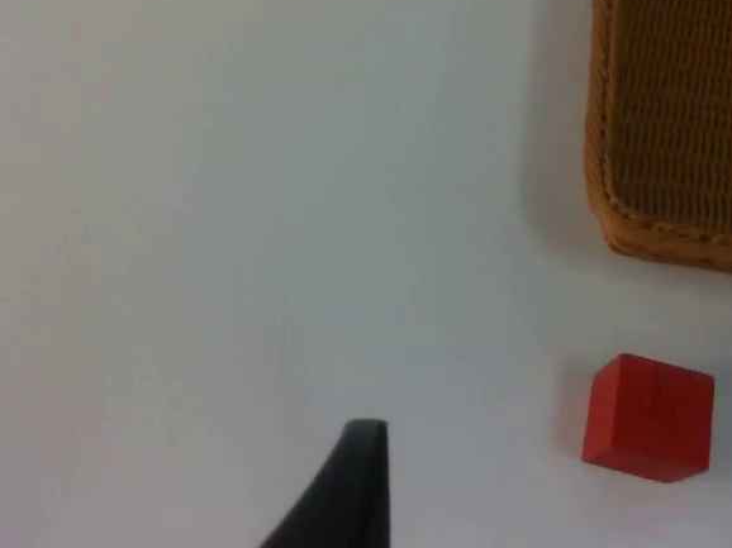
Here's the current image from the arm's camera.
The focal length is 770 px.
Q1. Which object has the greater depth, the basket or the red cube?
A1. It would be the basket.

Q2. Ignore everything else; how wide is the red cube?
A2. About 6.4 centimeters across.

